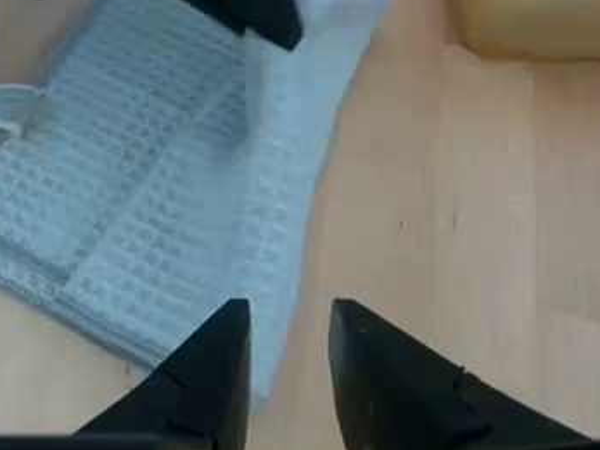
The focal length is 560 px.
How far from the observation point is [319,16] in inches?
8.79

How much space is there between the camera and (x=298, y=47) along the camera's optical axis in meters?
0.224

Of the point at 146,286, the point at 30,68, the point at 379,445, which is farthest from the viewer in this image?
the point at 30,68

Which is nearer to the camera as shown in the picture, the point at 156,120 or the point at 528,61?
the point at 156,120

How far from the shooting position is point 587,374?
0.794 ft

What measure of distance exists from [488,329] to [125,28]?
0.704 feet

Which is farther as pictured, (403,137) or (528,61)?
(528,61)

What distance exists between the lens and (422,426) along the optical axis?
63mm

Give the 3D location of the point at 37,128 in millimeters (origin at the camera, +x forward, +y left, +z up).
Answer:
(237, 117, 43)

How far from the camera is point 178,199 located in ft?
0.774

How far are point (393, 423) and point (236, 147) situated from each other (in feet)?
0.627

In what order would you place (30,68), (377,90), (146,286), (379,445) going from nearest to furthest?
(379,445) → (146,286) → (30,68) → (377,90)

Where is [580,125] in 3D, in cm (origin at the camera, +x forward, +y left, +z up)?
(29.2, -13.6, 4.9)

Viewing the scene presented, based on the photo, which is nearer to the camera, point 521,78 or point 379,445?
point 379,445

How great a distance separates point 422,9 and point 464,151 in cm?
8.5

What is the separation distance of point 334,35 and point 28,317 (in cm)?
16.9

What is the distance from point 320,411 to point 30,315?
0.119 meters

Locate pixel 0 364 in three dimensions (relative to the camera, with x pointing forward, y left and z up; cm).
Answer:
(19.9, 11.3, -5.3)

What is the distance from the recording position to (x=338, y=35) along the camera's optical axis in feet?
0.790

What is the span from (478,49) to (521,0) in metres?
0.033

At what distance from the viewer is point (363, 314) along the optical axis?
0.319 feet

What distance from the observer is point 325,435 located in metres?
0.212

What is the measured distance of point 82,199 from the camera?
22.9 cm
